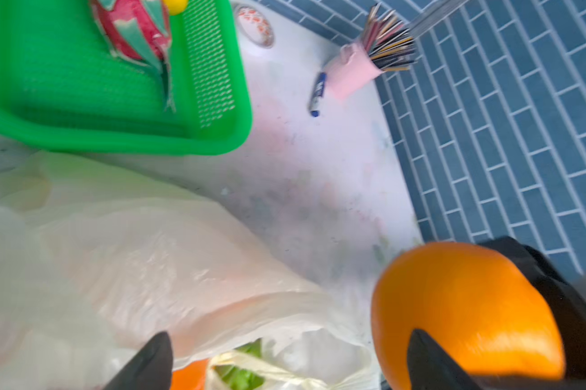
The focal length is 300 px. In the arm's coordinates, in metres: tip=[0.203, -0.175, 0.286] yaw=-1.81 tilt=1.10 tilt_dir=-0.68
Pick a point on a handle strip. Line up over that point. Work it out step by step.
Handle strip: pixel (264, 370)
Going straight down, the gripper lands at: (90, 341)
Offset right in the image ≈ 0.142 m
Offset up in the image ≈ -0.026 m
Image right, in the arm's axes = (cos(yaw), sin(yaw)) = (cos(-1.81), sin(-1.81)) = (-0.237, -0.972)
Image up, in the arm's axes = (-sin(yaw), cos(yaw)) = (0.972, -0.237)
Move = offset right × image right + offset up × image up = 0.142 × (-0.237, -0.972) + (-0.026) × (0.972, -0.237) = (-0.059, -0.132) m
New position = tip + move = (0.203, -0.175) + (-0.059, -0.132) = (0.144, -0.307) m
Distance to move = √((-0.059)² + (-0.132)²) = 0.145 m
Lined up already (within 0.02 m)? 0.145 ≥ 0.02, so no
